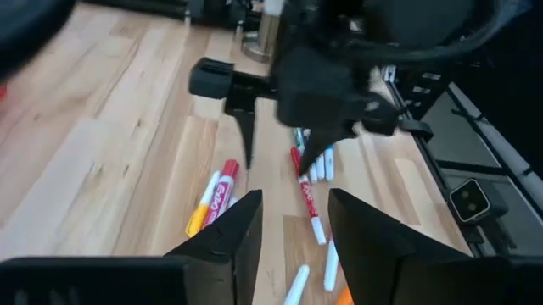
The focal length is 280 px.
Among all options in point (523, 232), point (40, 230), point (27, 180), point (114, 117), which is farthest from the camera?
point (523, 232)

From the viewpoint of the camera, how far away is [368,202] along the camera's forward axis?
349mm

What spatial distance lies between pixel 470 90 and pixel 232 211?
2.864 meters

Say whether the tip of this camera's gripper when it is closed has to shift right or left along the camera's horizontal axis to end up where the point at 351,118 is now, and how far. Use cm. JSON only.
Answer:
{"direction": "right", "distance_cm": 4.2}

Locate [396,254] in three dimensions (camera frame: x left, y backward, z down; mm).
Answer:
(-27, -61, 22)

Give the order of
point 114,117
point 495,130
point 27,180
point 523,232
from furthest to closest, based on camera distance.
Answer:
point 495,130
point 523,232
point 114,117
point 27,180

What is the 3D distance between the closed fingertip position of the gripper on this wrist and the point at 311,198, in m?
0.220

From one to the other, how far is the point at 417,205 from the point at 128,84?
17.51 inches

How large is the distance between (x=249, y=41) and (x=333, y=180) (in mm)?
338

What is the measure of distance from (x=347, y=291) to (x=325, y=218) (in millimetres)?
82

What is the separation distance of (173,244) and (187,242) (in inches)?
8.91

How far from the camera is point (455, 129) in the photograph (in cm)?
205.6

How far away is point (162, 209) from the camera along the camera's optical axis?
0.947ft

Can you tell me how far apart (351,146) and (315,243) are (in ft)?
0.571

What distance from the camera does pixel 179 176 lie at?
1.051 feet

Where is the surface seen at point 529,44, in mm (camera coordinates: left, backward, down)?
(-1754, -1869, -760)

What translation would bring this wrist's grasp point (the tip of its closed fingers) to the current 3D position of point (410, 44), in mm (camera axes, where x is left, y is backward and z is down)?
(-61, -32, -76)

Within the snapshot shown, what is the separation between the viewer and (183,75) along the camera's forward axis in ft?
1.473

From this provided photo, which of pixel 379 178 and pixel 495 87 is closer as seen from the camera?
pixel 379 178

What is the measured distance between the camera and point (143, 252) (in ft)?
0.842

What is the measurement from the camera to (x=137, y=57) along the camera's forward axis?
18.10 inches

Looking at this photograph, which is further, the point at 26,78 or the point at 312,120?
the point at 26,78

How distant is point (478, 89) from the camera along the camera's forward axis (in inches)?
88.34

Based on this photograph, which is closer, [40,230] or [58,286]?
[58,286]

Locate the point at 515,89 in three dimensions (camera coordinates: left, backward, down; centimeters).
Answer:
(-172.6, -193.8, -46.9)

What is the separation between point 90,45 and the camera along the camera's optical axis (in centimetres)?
45.6

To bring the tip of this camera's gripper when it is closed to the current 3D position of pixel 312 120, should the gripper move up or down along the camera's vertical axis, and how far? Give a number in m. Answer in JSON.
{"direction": "up", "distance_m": 0.042}
